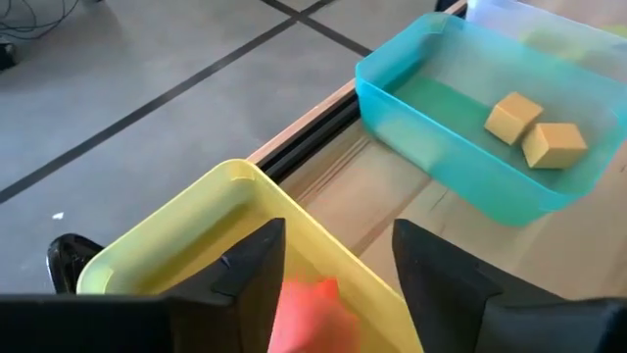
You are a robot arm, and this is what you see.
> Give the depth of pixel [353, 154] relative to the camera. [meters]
Somewhere near 0.300 meters.
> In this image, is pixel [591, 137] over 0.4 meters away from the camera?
no
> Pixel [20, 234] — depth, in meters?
Depth: 1.262 meters.
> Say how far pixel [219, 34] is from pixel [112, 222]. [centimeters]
approx 132.1 centimeters
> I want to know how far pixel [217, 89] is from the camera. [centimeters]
Estimated at 169.2 centimeters.
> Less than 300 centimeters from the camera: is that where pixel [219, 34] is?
yes
